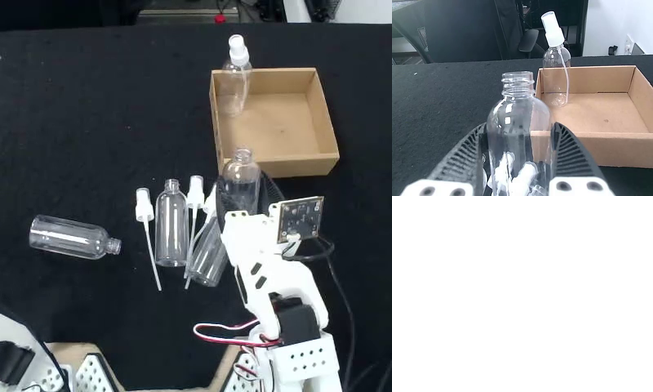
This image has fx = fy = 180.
Please tell me the depth of the black office chair at (528, 41) as seen from the camera. Answer in a sentence.

The black office chair at (528, 41) sits 940 mm from the camera.

Which one is deeper in the image, the surface at (491, 31) or the white wall at (608, 24)? Answer in a sentence.

Between the white wall at (608, 24) and the surface at (491, 31), the greater distance from the camera belongs to the white wall at (608, 24).

Say the depth of the surface at (481, 48). Answer in a sentence.

The estimated depth of the surface at (481, 48) from the camera is 790 mm.

I'd like the distance from the camera to the surface at (416, 82). Answer in a sentence.

In this image, the depth of the surface at (416, 82) is roughly 484 mm.

The surface at (647, 143) is it farther from camera than the surface at (447, 93)?

No.

how far away is the surface at (643, 44) from the surface at (481, 48)
Answer in a sentence.

The straight-line distance between the surface at (481, 48) and the surface at (643, 44) is 948 mm.

